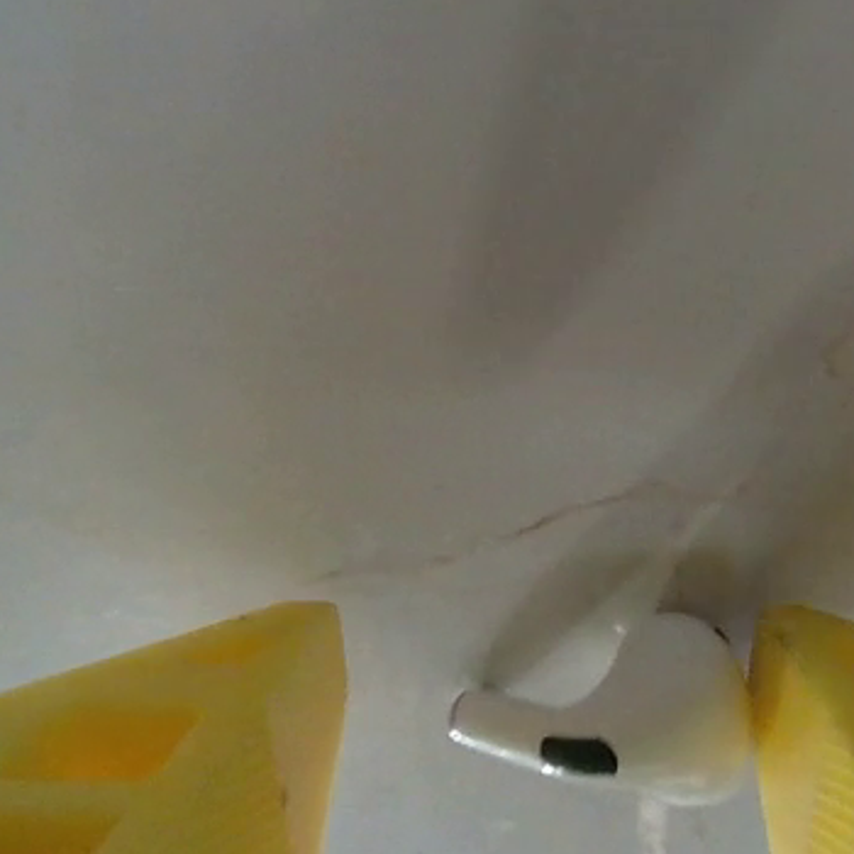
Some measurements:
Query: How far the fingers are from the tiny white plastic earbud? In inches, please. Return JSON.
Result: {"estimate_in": 0.6}
